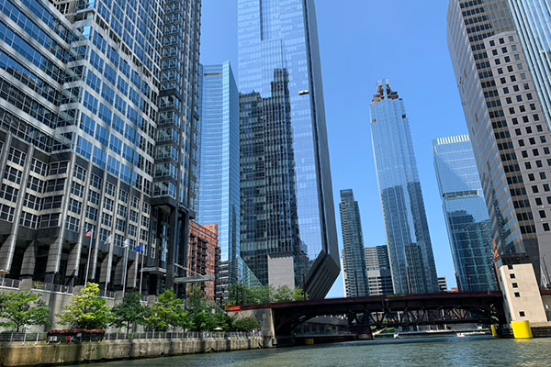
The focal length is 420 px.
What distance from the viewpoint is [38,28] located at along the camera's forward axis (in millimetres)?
74750

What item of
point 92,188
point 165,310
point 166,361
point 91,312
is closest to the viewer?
point 166,361

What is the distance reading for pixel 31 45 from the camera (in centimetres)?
7262

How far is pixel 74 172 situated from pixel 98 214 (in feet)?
29.9

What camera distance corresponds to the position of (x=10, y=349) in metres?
34.8

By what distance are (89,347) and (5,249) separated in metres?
28.5

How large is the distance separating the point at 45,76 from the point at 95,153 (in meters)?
15.9

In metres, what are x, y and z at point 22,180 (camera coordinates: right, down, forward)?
(-40.53, -0.51, 66.56)

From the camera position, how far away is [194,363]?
42.2 metres

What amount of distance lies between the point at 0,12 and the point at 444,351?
83883 mm

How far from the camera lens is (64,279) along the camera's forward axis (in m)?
75.5

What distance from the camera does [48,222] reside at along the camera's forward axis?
6844cm

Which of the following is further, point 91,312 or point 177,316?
point 177,316

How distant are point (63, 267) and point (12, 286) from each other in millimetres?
22921

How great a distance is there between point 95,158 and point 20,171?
1456 centimetres

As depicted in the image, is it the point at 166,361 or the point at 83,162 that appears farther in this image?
the point at 83,162

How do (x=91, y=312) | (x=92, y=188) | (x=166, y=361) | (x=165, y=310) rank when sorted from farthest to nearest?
(x=92, y=188) > (x=165, y=310) > (x=91, y=312) > (x=166, y=361)

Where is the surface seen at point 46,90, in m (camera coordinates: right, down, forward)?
(-41.53, -16.89, 75.31)

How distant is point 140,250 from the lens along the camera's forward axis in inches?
2672

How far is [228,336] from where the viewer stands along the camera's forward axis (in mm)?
78562

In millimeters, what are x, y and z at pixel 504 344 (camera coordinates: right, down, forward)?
(34084, 23975, 61812)

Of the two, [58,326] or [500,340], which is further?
[500,340]

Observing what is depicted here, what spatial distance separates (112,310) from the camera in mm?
61844
